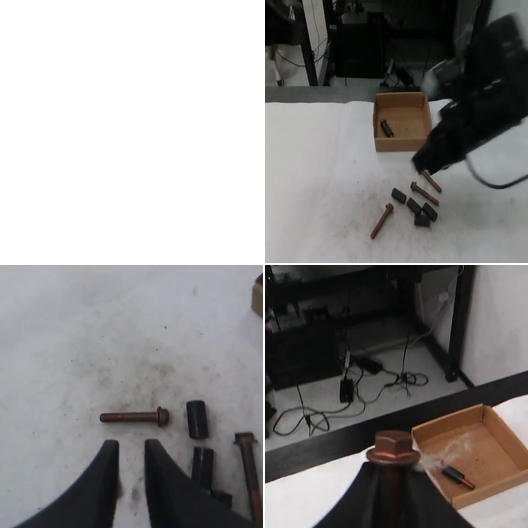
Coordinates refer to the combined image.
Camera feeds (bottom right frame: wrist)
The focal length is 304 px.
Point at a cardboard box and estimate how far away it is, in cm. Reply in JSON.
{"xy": [497, 483], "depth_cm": 47.2}
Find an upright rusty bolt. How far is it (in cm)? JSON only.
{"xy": [393, 448], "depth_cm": 10.8}
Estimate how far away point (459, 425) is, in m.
0.597
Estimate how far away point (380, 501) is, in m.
0.109
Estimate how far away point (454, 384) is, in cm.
175.0
